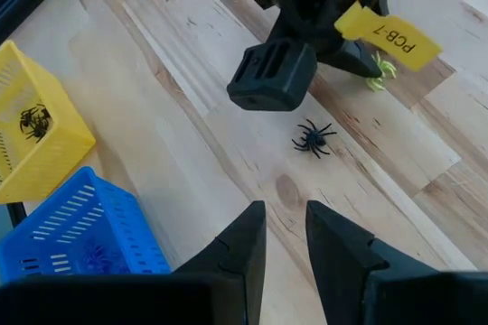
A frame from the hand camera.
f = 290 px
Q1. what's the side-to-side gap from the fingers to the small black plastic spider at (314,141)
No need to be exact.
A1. 3 centimetres right

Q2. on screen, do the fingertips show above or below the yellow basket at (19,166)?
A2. below

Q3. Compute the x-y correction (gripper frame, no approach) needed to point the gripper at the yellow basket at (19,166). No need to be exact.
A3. 23 centimetres left, 4 centimetres down

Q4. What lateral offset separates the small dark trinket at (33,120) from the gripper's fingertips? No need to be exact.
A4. 28 centimetres left

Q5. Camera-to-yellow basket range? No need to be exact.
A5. 26 centimetres

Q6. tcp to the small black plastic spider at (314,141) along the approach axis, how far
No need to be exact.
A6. 13 centimetres

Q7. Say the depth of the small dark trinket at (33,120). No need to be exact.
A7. 35 centimetres

